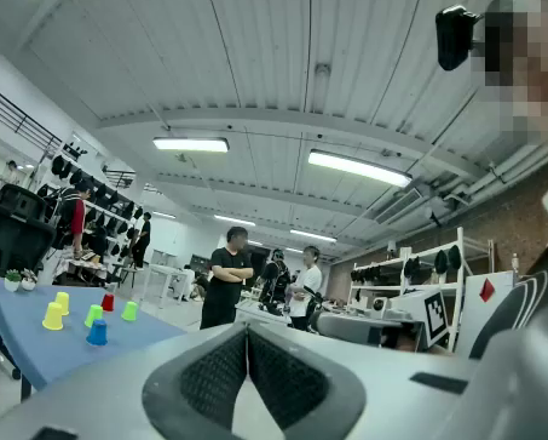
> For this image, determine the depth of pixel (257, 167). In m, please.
I'd estimate 3.09 metres.
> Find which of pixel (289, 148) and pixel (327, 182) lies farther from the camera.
I'd go with pixel (327, 182).
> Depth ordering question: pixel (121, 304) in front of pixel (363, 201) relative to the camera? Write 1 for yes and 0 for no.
1
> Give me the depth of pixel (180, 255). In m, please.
About 4.61 metres.
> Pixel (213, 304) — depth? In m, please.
Its depth is about 1.68 metres.
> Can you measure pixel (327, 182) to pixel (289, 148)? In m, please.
It comes to 0.97 metres.
